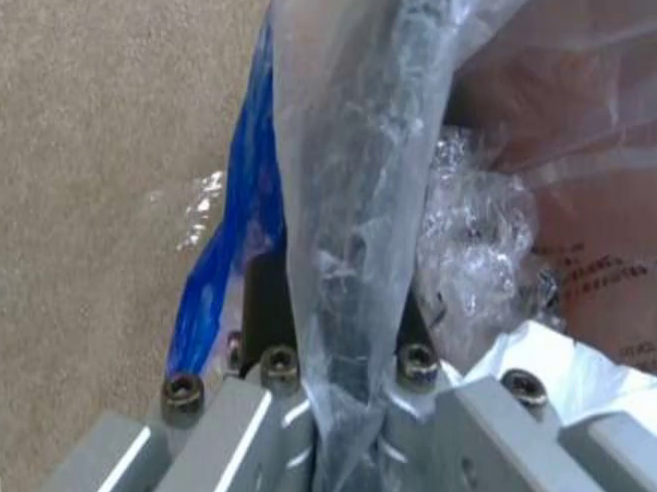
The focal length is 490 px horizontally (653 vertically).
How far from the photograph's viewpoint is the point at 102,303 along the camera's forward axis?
37.0 cm

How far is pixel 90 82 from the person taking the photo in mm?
384

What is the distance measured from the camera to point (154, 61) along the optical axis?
405 mm

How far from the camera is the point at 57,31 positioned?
37.9cm

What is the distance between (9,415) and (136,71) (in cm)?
22.7

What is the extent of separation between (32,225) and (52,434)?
122mm

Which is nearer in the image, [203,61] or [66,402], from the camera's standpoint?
[66,402]

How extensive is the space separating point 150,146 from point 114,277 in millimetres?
87

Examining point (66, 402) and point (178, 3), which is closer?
point (66, 402)

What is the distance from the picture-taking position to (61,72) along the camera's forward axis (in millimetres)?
376

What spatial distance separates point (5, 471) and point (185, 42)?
29.4 centimetres

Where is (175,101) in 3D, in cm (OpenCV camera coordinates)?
(-13.1, -9.3, 40.8)

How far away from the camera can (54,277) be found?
35.9 centimetres

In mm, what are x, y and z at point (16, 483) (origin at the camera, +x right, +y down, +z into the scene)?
(-230, 132, 336)

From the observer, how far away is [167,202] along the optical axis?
39.6cm

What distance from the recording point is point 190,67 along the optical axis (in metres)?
0.416

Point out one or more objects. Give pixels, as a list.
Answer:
- trash bin (614, 114)
